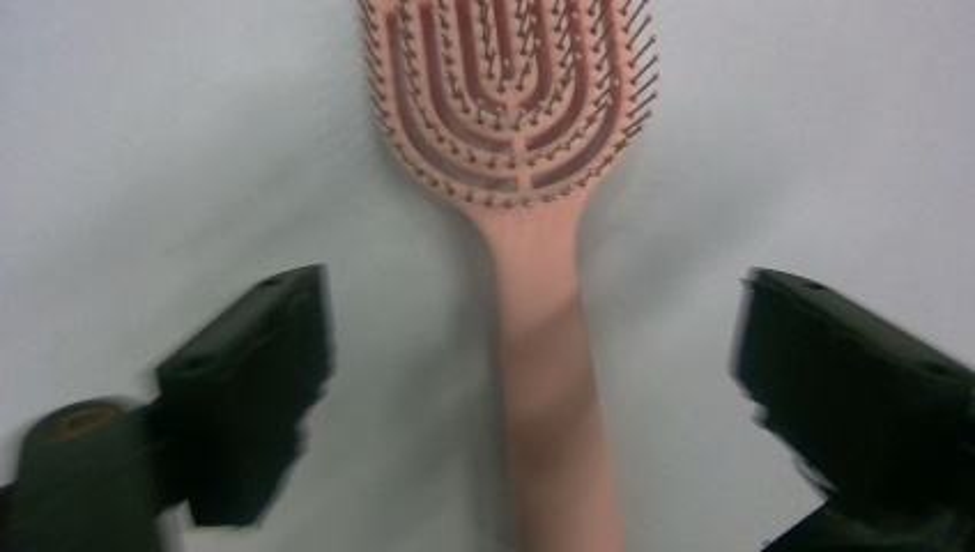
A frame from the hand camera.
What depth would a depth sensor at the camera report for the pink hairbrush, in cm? 12.6
